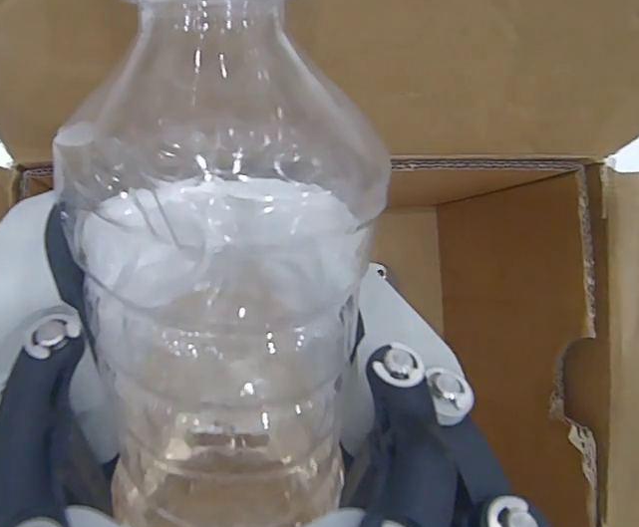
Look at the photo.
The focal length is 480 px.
Q: Tell me the distance between the surface at 2,320 and the surface at 615,371. Give it in centimetres.
A: 30.5 centimeters
Q: What's the depth to the surface at 519,130? Give it in centimetres.
A: 23.4 centimeters
Q: Please give distance of the surface at 48,525 from the surface at 519,130. Give it in centimetres.
A: 23.6 centimeters
Q: The surface at 181,133 is how far from the surface at 28,275? Give it in centimetres.
A: 4.9 centimeters
Q: What depth does the camera see the surface at 501,434 at? Give it in centimetres.
A: 36.7 centimeters
Q: Which one is more in the foreground, the surface at 615,371 or the surface at 181,133?
A: The surface at 181,133
Q: Camera-to-surface at 2,320 range? Give it in centimetres.
A: 9.2 centimeters
Q: Depth of the surface at 28,275 from the viewer? Give it in centimetres.
A: 9.7 centimeters
